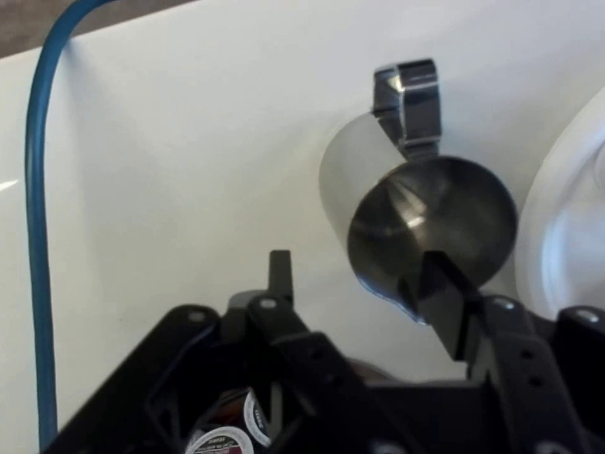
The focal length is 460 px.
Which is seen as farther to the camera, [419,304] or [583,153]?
[583,153]

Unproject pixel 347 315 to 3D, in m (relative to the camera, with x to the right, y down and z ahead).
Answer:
(0.029, 0.058, 0.305)

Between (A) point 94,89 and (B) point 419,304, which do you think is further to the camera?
(A) point 94,89

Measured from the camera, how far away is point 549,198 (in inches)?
10.26

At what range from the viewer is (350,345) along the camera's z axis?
0.31 meters

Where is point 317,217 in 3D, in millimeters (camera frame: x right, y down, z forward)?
(9, -6, 278)

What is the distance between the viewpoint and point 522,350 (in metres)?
0.10

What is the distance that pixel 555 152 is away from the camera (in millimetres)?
254

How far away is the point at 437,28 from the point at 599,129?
0.10 m

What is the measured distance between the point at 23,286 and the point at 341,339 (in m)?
0.21

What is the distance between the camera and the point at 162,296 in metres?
0.29

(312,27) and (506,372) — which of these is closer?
(506,372)

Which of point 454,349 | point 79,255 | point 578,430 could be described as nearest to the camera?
point 578,430

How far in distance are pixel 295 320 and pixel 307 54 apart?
0.561 ft

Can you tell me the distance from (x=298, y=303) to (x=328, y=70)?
14.3 centimetres

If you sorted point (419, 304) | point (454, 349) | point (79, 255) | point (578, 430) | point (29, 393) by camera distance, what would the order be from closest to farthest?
point (578, 430)
point (454, 349)
point (419, 304)
point (79, 255)
point (29, 393)

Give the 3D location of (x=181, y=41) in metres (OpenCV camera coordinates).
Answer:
(-0.063, -0.097, 0.239)

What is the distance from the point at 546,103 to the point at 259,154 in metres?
0.16

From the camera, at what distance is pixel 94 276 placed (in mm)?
288

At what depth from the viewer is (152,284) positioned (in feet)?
0.96

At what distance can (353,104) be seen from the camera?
0.26 m

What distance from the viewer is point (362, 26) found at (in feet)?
0.79

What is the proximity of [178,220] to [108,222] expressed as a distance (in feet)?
0.14
